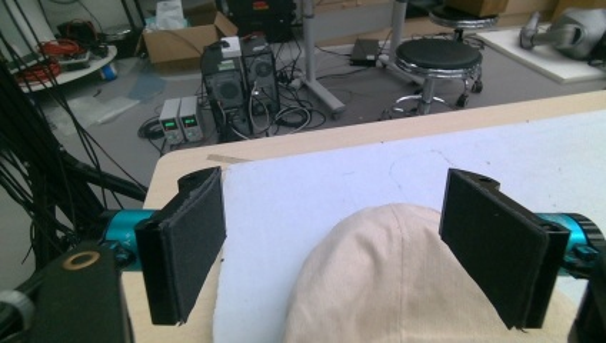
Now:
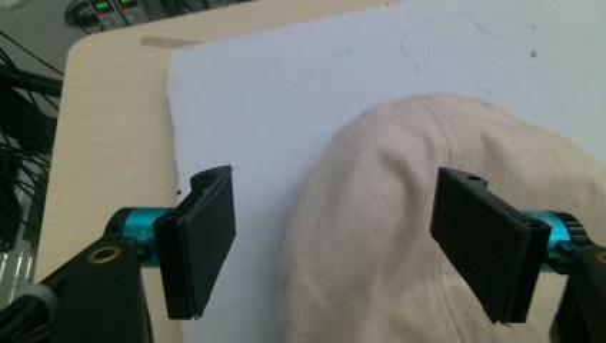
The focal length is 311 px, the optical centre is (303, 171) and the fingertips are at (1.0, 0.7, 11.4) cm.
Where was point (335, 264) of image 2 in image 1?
[320, 298]
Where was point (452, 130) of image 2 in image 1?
[405, 225]
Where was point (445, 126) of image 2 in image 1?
[401, 222]
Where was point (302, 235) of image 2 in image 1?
[302, 281]
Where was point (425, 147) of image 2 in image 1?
[386, 235]
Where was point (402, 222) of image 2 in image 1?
[370, 283]
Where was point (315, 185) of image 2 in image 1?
[314, 254]
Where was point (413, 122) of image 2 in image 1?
[382, 219]
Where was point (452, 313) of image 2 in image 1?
out of view
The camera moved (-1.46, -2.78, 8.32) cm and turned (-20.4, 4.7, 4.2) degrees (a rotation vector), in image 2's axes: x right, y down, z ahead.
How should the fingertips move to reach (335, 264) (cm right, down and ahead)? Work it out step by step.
Same point in image 1: (320, 298)
Lens distortion: small
Corrected for the turn = (320, 298) rotated by (20.4, -4.7, -4.2) degrees = (299, 180)
Shift in y = 180 - 264 = -84 px
Pixels from centre = 180 - 171 = 9 px
Depth = (focal length · move down - pixels from centre · move ahead) / shift = (311 · (-2.78) - 9 · 8.32) / (-84) = (-864.58 - 74.88) / (-84) = -939.46 / (-84) = 11.2 cm
Right of the camera = (x - centre x) · depth / focal length = (335 - 303) · 11.2 / 311 = 1.2 cm
Down from the camera = (y - centre y) · depth / focal length = (264 - 171) · 11.2 / 311 = 3.3 cm
Offset = (right, down, depth) - fingertips = (1.2, 3.3, 11.2) - (1.0, 0.7, 11.4) = (0.2, 2.6, -0.2) cm
Between the fingers? no
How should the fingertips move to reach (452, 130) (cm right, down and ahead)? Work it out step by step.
Same point in image 1: (405, 225)
Lens distortion: small
Corrected for the turn = (405, 225) rotated by (20.4, -4.7, -4.2) degrees = (377, 107)
Shift in x = 377 - 452 = -75 px
Pixels from centre = 377 - 303 = 74 px
Depth = (focal length · move right - pixels from centre · move ahead) / shift = (311 · (-1.46) - 74 · 8.32) / (-75) = (-454.06 - 615.68) / (-75) = -1069.74 / (-75) = 14.3 cm
Right of the camera = (x - centre x) · depth / focal length = (452 - 303) · 14.3 / 311 = 6.9 cm
Down from the camera = (y - centre y) · depth / focal length = (130 - 171) · 14.3 / 311 = -1.9 cm
Offset = (right, down, depth) - fingertips = (6.9, -1.9, 14.3) - (1.0, 0.7, 11.4) = (5.9, -2.6, 2.9) cm
Between the fingers? no
